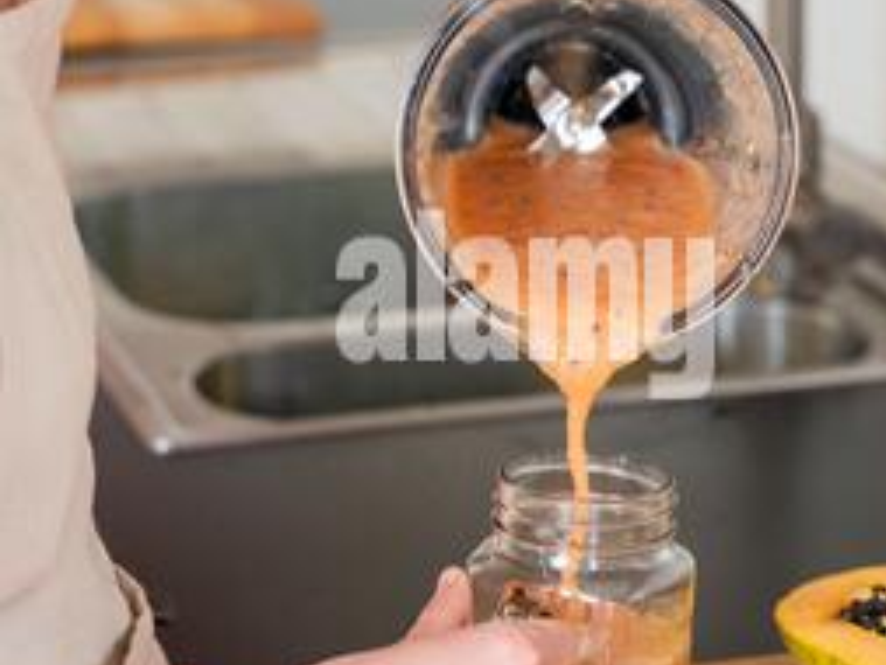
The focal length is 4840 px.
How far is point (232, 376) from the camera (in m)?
2.53
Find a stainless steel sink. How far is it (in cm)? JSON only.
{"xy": [425, 442], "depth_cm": 228.6}
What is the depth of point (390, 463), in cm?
225.6
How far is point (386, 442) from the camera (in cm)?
228.4
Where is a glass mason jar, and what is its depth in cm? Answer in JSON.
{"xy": [611, 617], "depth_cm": 183.1}
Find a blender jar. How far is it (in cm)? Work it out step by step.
Position in the image: (604, 85)
Edge pixels: (418, 75), (796, 131)
Apparent size = √((796 − 418)² + (131 − 75)²) = 382 px
Actual size ≈ 14.8 cm
Depth = focal length × actual size / apparent size = 4840 × 14.8 / 382 = 187.5 cm
